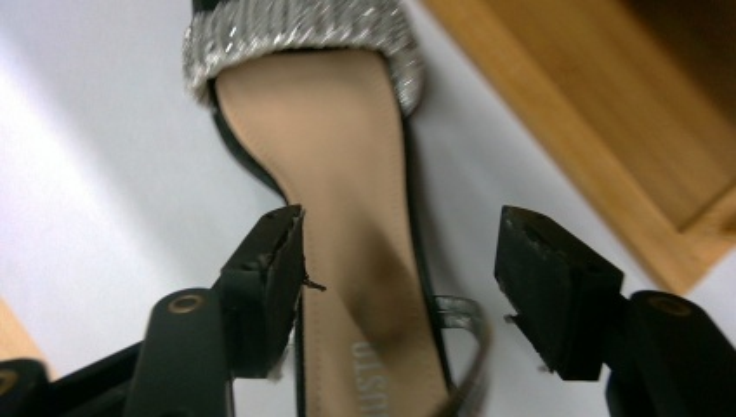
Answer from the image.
how far the tan insole at (356, 209) from the surface at (125, 56)
Tell me briefly. Answer: Straight line: 14.4 centimetres.
Estimate the camera's range to the tan insole at (356, 209). Answer in a sentence. Answer: I'd estimate 14.9 centimetres.
Report the depth value at the surface at (460, 77). Answer in a sentence. Answer: The surface at (460, 77) sits about 18.6 centimetres away.
What's the depth of the surface at (476, 82) in this frame? Answer in a sentence. Answer: That's 18.6 centimetres.
